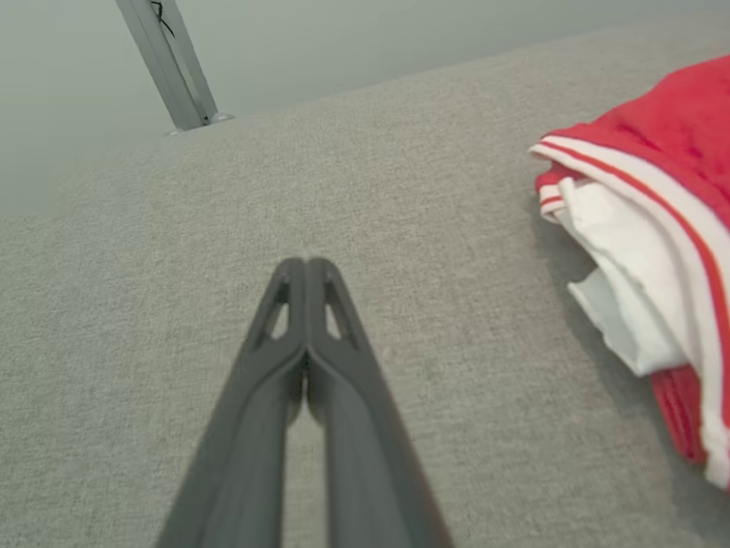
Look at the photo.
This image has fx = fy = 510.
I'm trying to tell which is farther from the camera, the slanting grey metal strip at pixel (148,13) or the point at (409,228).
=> slanting grey metal strip at pixel (148,13)
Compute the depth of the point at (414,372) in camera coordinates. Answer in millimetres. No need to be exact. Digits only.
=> 186
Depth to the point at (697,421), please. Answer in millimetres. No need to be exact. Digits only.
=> 140
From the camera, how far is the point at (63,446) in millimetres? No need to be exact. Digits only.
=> 186
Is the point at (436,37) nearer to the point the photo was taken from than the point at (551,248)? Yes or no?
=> no
